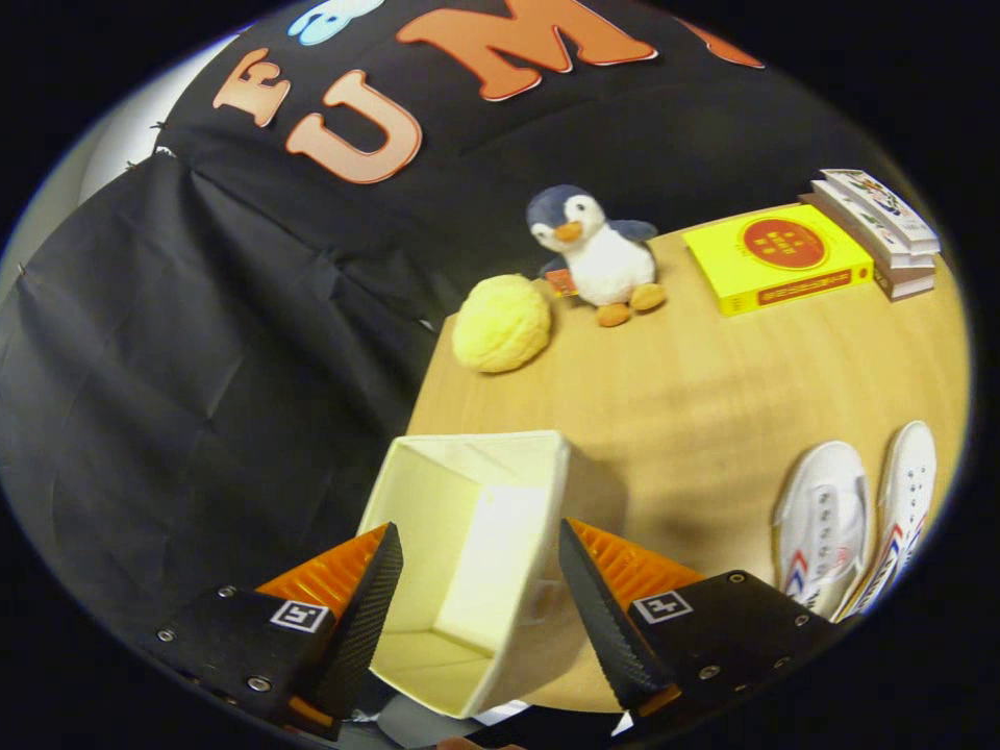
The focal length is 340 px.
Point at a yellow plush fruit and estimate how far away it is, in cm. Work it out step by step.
Location: (500, 331)
Edges: (455, 323), (549, 323)
Size in the image = 549 − 455 = 94 px
Physical size ≈ 13.5 cm
Distance from the camera = focal length × physical size / size in the image = 340 × 13.5 / 94 = 48.8 cm
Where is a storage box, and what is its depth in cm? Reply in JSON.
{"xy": [482, 639], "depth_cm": 29.5}
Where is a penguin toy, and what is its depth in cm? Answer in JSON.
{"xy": [607, 256], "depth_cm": 38.8}
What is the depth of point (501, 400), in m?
0.516
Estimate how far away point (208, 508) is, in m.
0.590
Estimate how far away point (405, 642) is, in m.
0.275
